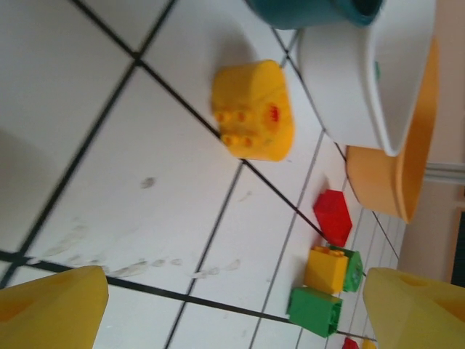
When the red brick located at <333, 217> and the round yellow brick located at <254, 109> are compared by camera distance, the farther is the red brick.
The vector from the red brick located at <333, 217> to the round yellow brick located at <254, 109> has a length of 179 mm.
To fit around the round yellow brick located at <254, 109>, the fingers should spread 51 mm.
